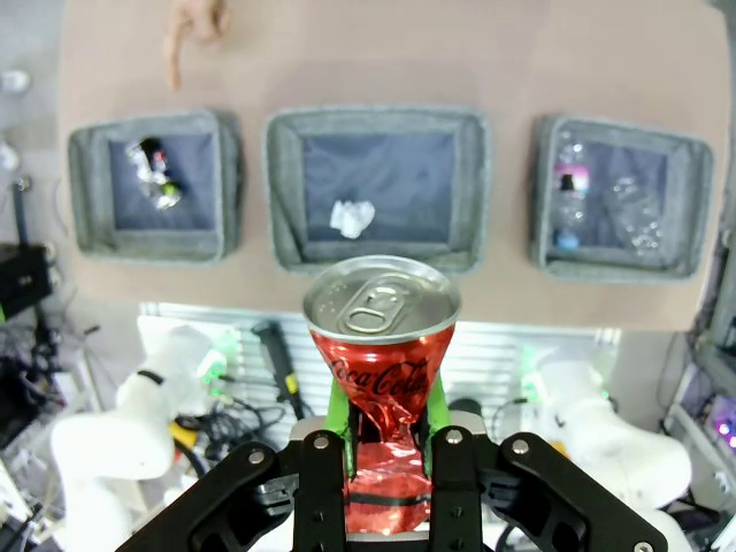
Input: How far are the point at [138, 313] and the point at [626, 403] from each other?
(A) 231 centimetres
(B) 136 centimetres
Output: (A) 231 centimetres
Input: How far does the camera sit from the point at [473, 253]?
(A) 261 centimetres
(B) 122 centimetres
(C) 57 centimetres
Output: (C) 57 centimetres
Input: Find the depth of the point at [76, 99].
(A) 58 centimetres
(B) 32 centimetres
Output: (A) 58 centimetres
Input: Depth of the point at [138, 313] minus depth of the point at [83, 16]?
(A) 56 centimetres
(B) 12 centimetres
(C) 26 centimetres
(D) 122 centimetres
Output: (D) 122 centimetres
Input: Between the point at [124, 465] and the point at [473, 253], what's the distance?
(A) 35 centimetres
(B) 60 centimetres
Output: (B) 60 centimetres
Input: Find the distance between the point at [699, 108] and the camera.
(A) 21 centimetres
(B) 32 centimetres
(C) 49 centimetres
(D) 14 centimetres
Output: (C) 49 centimetres
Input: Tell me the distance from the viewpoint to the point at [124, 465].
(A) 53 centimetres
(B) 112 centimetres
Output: (A) 53 centimetres
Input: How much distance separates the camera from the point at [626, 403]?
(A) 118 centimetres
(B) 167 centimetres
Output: (B) 167 centimetres
